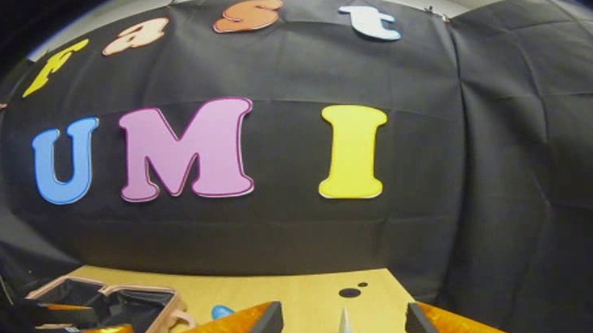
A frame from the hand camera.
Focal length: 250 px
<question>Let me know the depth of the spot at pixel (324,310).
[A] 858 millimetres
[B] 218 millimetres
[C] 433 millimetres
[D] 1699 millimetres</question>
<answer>C</answer>
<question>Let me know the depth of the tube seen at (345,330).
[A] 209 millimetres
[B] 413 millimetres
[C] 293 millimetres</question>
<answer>C</answer>
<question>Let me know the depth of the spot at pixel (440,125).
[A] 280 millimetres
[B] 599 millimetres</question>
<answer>B</answer>
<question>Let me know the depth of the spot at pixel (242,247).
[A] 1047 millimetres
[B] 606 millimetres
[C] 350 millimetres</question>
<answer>B</answer>
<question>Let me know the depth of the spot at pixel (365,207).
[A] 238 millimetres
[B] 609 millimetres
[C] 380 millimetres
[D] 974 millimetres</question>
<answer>B</answer>
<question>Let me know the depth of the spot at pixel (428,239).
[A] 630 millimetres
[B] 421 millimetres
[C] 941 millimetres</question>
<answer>A</answer>
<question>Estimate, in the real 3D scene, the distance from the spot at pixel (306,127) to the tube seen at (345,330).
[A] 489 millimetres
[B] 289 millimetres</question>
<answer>A</answer>
